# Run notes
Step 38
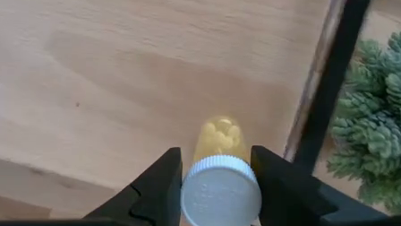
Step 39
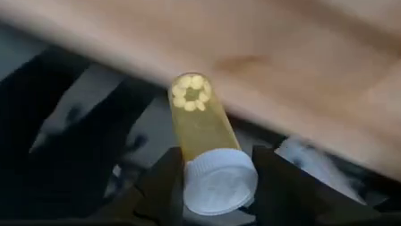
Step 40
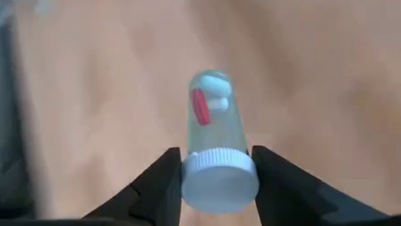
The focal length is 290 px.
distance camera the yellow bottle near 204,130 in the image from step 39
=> Approx. 4.3 inches.
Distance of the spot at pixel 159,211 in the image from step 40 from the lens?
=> Approx. 2.5 inches.
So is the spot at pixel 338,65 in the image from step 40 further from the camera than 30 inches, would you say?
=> No.
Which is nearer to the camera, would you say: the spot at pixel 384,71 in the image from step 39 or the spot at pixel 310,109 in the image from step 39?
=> The spot at pixel 384,71 in the image from step 39.
